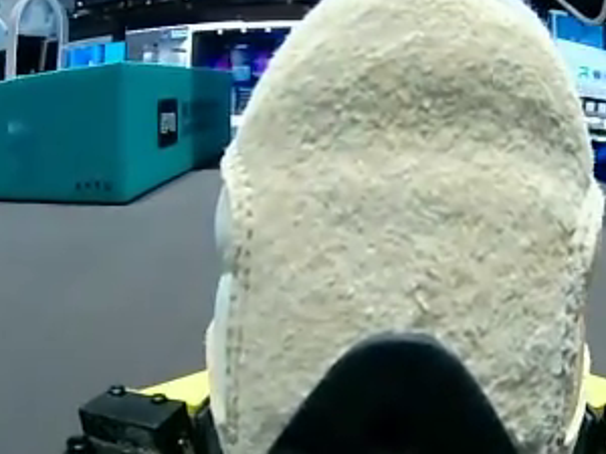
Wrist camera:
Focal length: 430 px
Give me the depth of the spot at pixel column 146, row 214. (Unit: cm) 38.2
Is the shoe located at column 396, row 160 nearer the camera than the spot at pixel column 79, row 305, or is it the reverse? shoe located at column 396, row 160
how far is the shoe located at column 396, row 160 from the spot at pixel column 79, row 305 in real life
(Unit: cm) 22.3
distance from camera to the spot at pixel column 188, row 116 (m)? 0.547
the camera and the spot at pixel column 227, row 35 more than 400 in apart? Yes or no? no
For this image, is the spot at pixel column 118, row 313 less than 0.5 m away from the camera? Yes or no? yes
